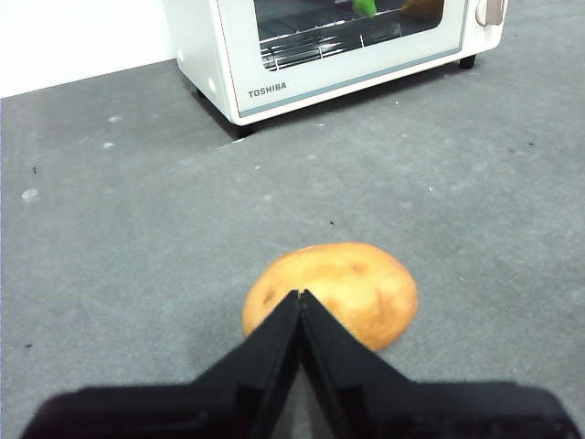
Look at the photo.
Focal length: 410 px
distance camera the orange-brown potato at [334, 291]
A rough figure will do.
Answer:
19cm
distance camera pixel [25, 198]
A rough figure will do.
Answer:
40cm
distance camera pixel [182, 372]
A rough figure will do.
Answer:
24cm
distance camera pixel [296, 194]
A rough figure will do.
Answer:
36cm
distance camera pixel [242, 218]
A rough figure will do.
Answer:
34cm
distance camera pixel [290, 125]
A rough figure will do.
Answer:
47cm
